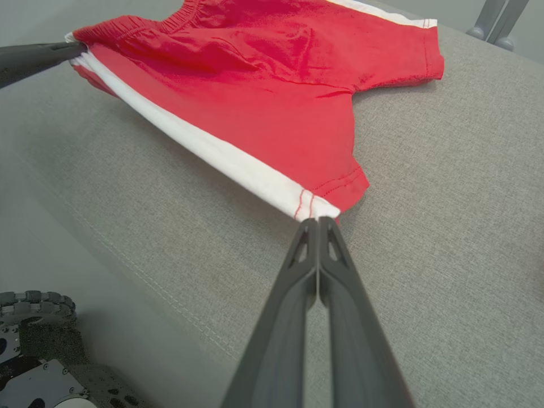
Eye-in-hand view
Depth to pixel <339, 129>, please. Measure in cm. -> 25.5 cm.
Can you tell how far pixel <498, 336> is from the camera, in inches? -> 7.4 in.
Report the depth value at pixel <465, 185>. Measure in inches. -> 9.2 in.
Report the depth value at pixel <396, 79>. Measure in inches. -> 11.1 in.
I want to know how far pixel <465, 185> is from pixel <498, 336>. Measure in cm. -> 12.7 cm.
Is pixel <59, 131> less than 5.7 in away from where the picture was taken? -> No.
